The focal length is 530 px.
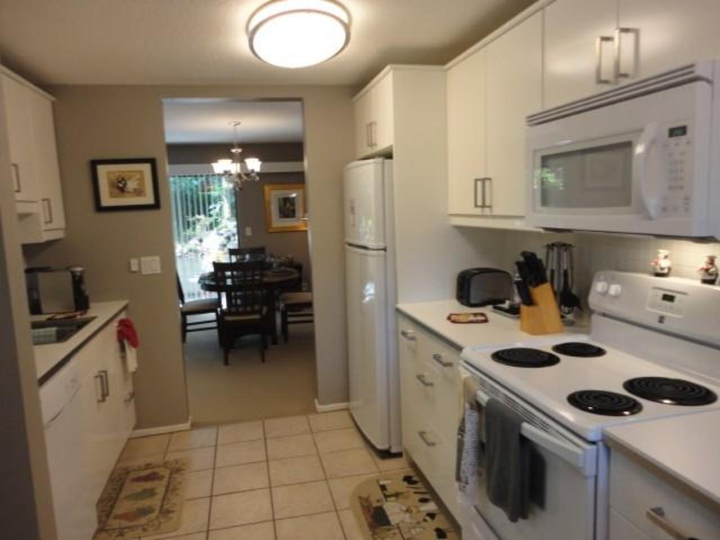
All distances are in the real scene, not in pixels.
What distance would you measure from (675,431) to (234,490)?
2204 millimetres

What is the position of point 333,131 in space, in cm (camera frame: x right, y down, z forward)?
(-18, -92, 352)

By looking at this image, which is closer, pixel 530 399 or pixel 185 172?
pixel 530 399

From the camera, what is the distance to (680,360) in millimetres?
1612

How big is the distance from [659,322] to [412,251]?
4.53ft

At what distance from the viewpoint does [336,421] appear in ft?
11.7

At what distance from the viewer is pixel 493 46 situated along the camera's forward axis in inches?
90.3

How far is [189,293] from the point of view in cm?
760

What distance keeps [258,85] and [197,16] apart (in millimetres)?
1249

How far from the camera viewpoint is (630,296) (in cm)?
183

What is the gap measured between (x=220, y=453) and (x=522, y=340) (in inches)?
79.6

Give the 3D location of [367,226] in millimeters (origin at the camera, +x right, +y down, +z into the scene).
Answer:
(42, -242, 2947)

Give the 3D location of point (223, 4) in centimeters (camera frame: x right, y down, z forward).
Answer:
(-53, -103, 206)

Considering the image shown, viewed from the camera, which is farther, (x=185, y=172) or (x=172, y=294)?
(x=185, y=172)

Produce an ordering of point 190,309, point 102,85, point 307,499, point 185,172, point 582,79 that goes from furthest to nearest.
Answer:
1. point 185,172
2. point 190,309
3. point 102,85
4. point 307,499
5. point 582,79

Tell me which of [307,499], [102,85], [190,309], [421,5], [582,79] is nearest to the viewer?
[582,79]

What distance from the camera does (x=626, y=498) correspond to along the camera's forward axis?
1.21 m

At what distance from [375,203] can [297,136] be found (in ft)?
13.6

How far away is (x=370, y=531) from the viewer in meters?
2.38

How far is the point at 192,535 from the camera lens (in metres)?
2.41

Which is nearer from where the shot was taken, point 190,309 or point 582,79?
point 582,79

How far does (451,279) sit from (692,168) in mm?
1711

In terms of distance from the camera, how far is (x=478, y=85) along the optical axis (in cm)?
245
